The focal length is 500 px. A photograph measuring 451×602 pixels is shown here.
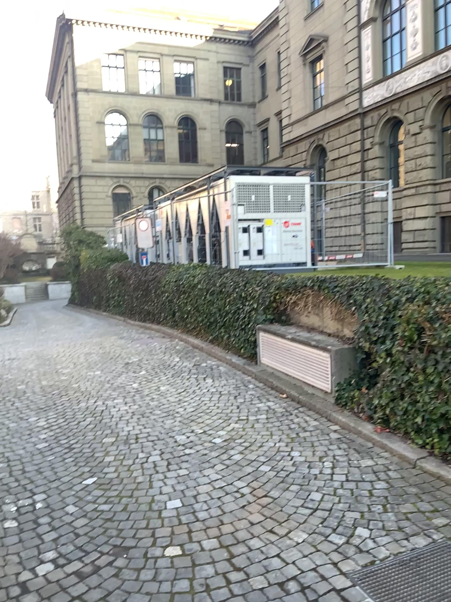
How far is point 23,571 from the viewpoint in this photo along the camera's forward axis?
8.70 feet

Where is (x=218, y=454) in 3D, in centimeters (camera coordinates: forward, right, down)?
(400, -5, 127)

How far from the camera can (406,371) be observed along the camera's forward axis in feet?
13.0

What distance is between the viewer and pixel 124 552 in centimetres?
277

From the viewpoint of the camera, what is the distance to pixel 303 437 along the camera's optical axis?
422cm

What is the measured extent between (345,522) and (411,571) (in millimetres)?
497

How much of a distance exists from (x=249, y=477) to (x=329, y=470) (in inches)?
22.6

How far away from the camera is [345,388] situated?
4742mm

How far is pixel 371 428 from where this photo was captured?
422 cm

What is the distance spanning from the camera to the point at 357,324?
482 cm

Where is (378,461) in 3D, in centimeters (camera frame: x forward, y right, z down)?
(366, 112, 121)

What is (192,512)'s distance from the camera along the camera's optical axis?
10.3 feet

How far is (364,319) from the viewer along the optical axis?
4.69 m

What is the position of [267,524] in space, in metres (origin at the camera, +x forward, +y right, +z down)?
(2.96, 0.26, 1.36)
